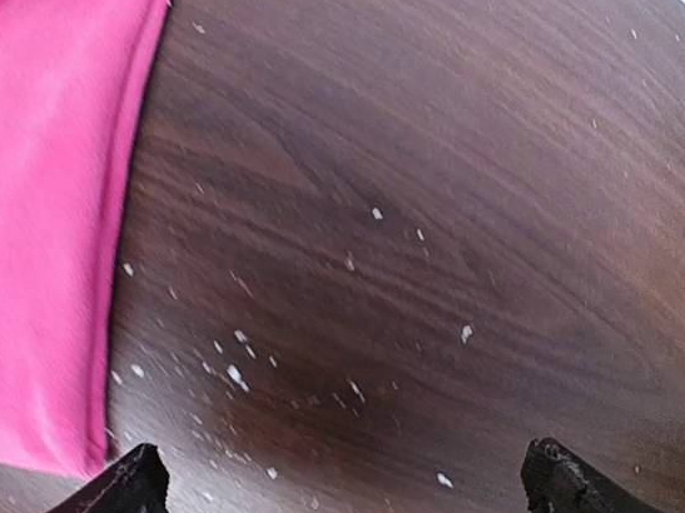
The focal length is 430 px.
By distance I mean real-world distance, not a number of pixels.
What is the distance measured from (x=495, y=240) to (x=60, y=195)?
0.195m

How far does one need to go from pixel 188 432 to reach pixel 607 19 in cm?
39.1

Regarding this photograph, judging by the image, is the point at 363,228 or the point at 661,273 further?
the point at 661,273

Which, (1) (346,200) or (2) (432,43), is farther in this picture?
(2) (432,43)

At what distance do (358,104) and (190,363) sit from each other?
0.139 m

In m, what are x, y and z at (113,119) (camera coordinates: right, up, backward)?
(-0.100, 0.060, -0.161)

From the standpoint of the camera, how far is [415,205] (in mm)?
190

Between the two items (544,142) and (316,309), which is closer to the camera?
(316,309)

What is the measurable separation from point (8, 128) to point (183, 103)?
0.086 m

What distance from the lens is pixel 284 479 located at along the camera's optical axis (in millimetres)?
157

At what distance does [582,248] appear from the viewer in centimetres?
20.5

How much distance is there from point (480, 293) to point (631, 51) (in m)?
0.251

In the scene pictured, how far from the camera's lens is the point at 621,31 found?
25.7 cm

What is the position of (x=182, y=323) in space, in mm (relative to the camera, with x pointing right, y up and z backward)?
(-64, -27, -161)

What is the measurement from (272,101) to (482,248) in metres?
0.120

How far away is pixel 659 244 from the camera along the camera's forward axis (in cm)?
22.0

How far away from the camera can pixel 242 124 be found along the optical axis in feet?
0.595

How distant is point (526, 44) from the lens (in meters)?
0.227

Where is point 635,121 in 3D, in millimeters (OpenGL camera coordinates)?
(204, 92, -236)

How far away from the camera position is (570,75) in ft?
0.754

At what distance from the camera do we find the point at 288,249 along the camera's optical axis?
0.175 m
